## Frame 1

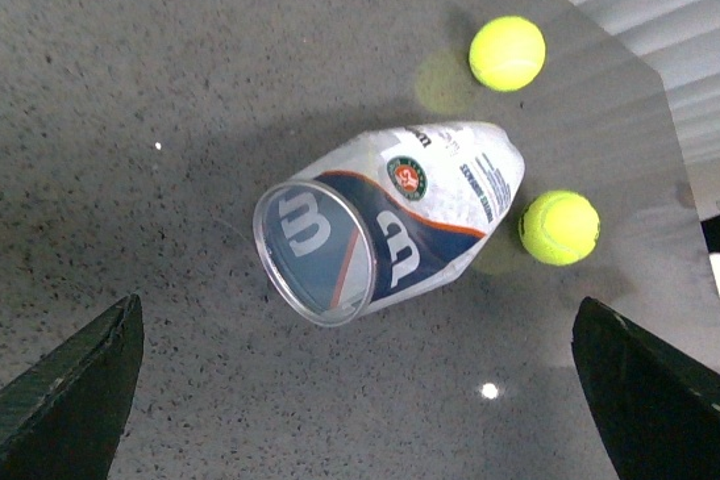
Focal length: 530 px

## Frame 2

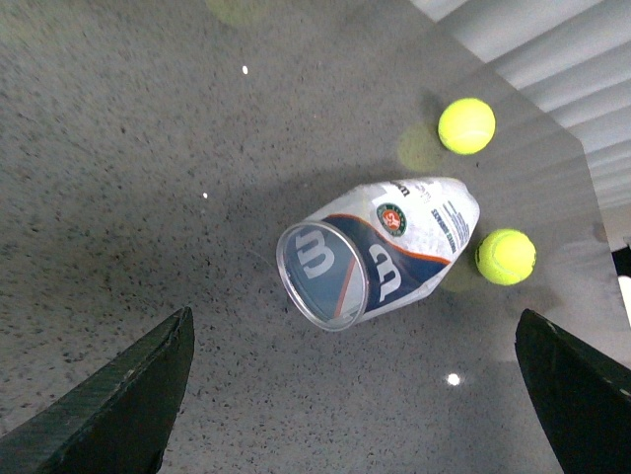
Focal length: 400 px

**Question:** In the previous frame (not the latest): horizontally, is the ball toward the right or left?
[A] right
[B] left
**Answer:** A

